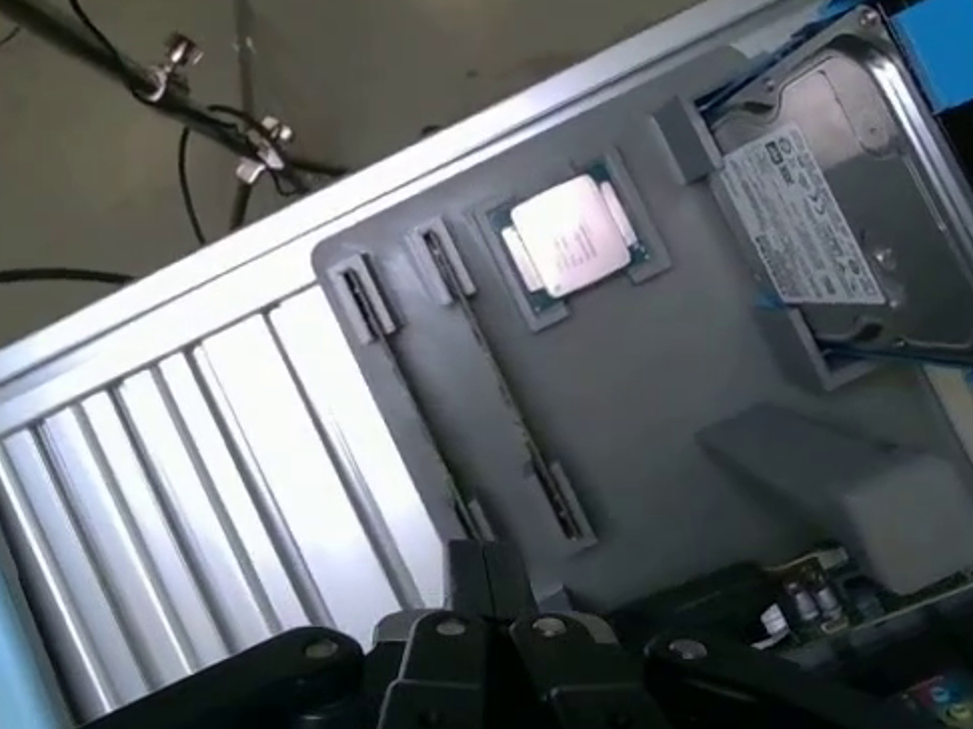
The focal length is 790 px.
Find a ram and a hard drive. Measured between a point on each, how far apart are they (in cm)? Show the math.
Ram: pixel (503, 389), depth ~ 33.1 cm
Hard drive: pixel (819, 209), depth ~ 24.8 cm
Offset in the image plane ~ 11.5 cm
Depth offset = 33.1 - 24.8 = 8.3 cm
Distance = sqrt(offset in the image plane**2 + depth offset**2) = sqrt(11.5**2 + 8.3**2) = 14.2 cm
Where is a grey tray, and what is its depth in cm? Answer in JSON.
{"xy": [659, 377], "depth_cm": 33.2}
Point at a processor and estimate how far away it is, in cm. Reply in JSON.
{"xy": [573, 237], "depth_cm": 32.4}
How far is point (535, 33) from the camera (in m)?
1.214
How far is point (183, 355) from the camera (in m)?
0.354
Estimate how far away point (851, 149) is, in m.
0.216
